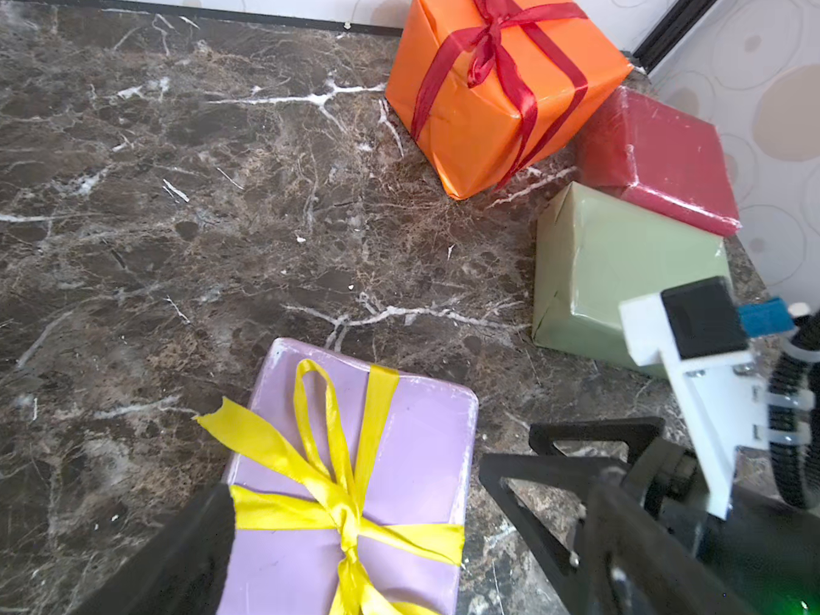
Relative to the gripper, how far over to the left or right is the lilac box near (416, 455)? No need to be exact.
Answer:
5 mm to the right
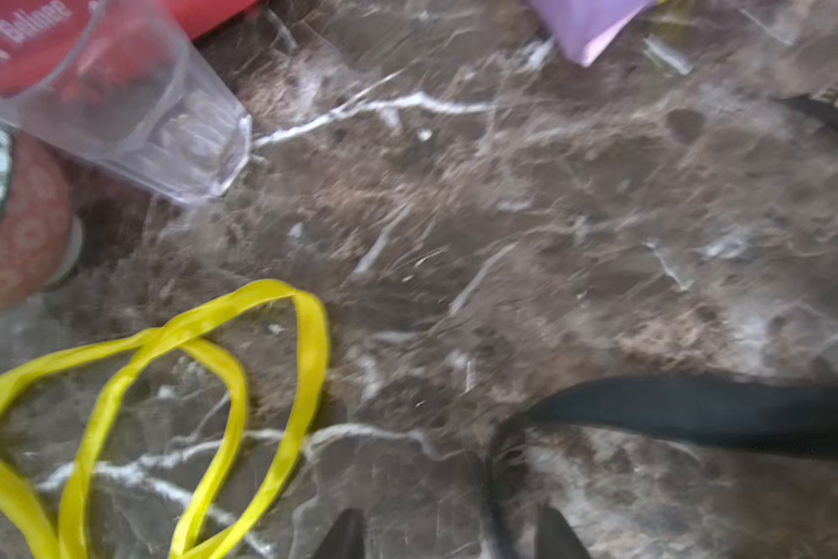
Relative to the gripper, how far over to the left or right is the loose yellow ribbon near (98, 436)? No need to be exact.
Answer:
183 mm to the left
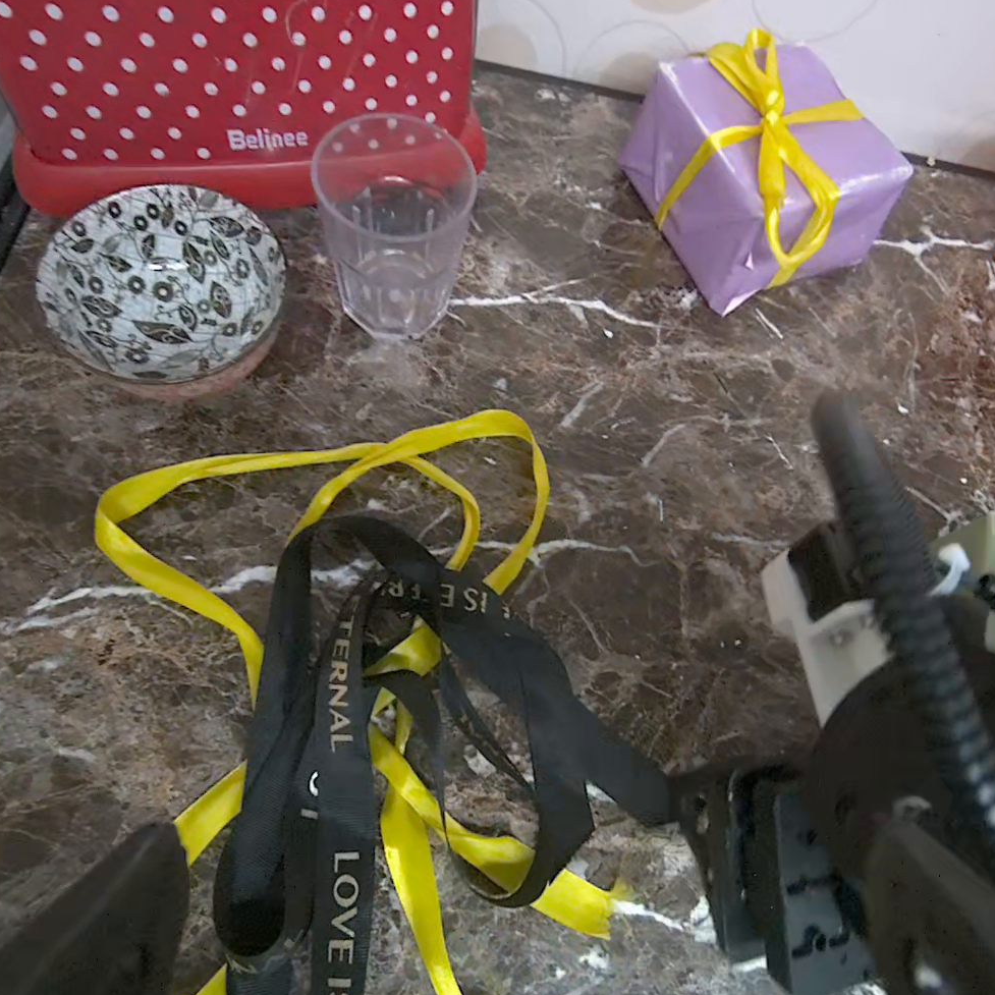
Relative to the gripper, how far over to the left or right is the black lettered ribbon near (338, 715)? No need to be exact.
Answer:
82 mm to the left
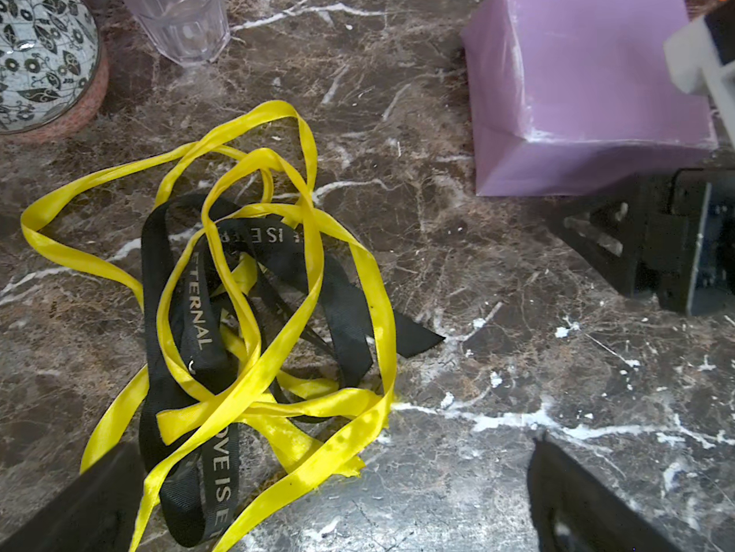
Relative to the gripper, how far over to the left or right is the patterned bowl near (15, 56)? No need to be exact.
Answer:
253 mm to the left
